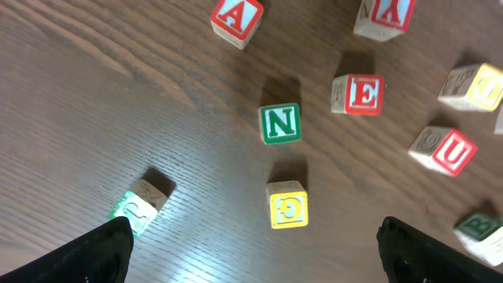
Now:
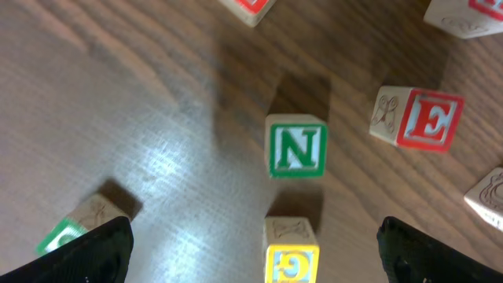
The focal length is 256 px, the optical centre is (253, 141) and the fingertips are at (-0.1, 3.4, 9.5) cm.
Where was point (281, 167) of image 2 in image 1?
[272, 136]
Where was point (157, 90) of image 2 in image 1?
[181, 98]
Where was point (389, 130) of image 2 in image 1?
[340, 104]
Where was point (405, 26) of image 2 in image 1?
[342, 37]
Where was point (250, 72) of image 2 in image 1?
[243, 79]
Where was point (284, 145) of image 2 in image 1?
[271, 121]
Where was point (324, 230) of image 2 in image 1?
[312, 189]
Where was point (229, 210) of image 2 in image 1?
[239, 180]
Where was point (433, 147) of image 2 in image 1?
[370, 111]
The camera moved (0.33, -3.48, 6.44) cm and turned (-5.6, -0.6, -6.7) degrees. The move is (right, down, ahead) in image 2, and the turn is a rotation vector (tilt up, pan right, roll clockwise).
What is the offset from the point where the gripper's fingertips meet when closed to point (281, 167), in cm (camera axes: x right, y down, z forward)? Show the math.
In image 1: (272, 136)
Lens distortion: small
Without the rotation = (272, 136) rotated by (5.6, 0.6, 6.7) degrees = (277, 113)
Disparity in y = 113 - 167 = -54 px
Pixels from centre = 113 - 141 = -28 px
Depth = (focal length * move down - pixels from centre * move ahead) / disparity = (256 * (-3.48) - (-28) * 6.44) / (-54) = (-890.88 - (-180.32)) / (-54) = -710.56 / (-54) = 13.2 cm
Right of the camera = (x - centre x) * depth / focal length = (281 - 253) * 13.2 / 256 = 1.4 cm
Down from the camera = (y - centre y) * depth / focal length = (167 - 141) * 13.2 / 256 = 1.3 cm
From the fingertips = (right, down, depth) - fingertips = (1.4, 1.3, 13.2) - (-0.1, 3.4, 9.5) = (1.5, -2.1, 3.7) cm
Between the fingers? no
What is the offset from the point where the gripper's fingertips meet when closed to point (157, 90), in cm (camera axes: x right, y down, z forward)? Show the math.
In image 1: (181, 98)
Lens distortion: small
Without the rotation = (181, 98) rotated by (5.6, 0.6, 6.7) degrees = (189, 64)
Disparity in x = 189 - 157 = 32 px
Pixels from centre = 189 - 253 = -64 px
Depth = (focal length * move right - pixels from centre * move ahead) / disparity = (256 * 0.33 - (-64) * 6.44) / 32 = (84.48 - (-412.16)) / 32 = 496.64 / 32 = 15.5 cm
Right of the camera = (x - centre x) * depth / focal length = (157 - 253) * 15.5 / 256 = -5.8 cm
Down from the camera = (y - centre y) * depth / focal length = (90 - 141) * 15.5 / 256 = -3.1 cm
From the fingertips = (right, down, depth) - fingertips = (-5.8, -3.1, 15.5) - (-0.1, 3.4, 9.5) = (-5.7, -6.5, 6.0) cm
Between the fingers? no
